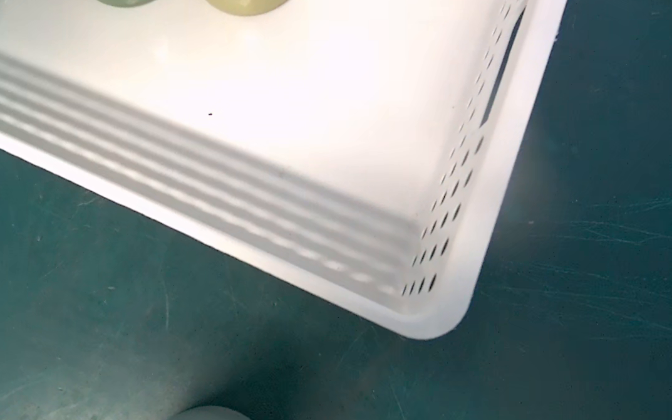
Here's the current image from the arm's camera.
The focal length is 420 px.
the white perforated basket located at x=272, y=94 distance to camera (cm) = 27.3
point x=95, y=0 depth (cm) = 28.2
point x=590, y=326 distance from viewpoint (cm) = 24.9
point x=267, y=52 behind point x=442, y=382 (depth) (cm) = 4.5
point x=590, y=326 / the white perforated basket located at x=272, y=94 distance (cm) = 22.4
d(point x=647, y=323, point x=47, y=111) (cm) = 37.7
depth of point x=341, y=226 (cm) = 25.3
